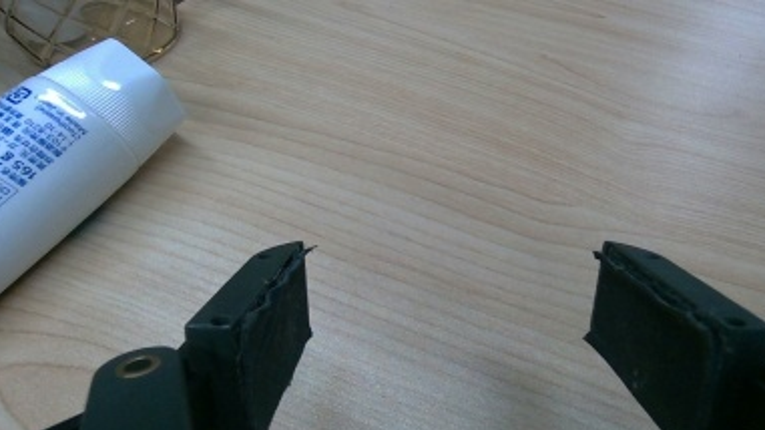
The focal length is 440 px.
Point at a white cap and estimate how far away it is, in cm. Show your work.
Pixel: (107, 77)
Edges: (98, 113), (144, 62)
Span in the image = sqrt((144 - 98)**2 + (113 - 62)**2) = 69 px
Real span ~ 2.3 cm
Depth = focal length * real span / span in the image = 440 * 2.3 / 69 = 14.7 cm
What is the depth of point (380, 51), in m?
0.22
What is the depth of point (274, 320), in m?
0.08
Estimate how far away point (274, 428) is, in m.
0.12
